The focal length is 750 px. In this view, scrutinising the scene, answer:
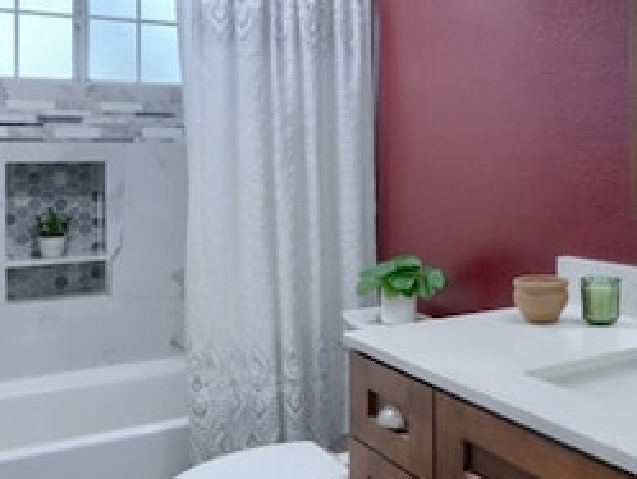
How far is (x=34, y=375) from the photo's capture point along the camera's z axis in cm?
317

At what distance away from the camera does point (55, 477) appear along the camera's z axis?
96.5 inches

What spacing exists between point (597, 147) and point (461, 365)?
2.16ft

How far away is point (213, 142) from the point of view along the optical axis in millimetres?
2389

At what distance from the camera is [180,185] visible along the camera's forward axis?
3.30 meters

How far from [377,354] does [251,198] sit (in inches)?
42.8

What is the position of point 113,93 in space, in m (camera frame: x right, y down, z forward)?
(-0.79, -0.60, 3.18)

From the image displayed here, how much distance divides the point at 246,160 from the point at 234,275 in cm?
36

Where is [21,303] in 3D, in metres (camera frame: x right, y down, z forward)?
(-1.06, 0.21, 3.14)

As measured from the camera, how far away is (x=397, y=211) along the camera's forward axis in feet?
8.36

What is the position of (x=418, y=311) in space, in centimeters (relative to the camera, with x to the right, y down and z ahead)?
(32, 21, 234)

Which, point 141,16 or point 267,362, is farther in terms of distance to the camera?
point 141,16

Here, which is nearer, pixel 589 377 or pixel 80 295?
pixel 589 377

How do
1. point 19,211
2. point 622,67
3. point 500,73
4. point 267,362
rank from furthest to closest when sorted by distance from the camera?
point 19,211, point 267,362, point 500,73, point 622,67

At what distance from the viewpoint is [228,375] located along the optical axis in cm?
248

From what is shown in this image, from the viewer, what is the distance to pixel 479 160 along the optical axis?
2.07 meters

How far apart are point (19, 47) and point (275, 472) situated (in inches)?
81.3

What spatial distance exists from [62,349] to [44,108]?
921 millimetres

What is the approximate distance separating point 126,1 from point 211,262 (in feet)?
4.86

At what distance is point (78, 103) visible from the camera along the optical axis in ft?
10.3

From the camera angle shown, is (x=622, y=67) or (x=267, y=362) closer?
(x=622, y=67)

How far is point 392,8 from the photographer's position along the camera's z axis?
2.48 metres

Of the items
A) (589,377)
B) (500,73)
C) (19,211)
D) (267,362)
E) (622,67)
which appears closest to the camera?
(589,377)
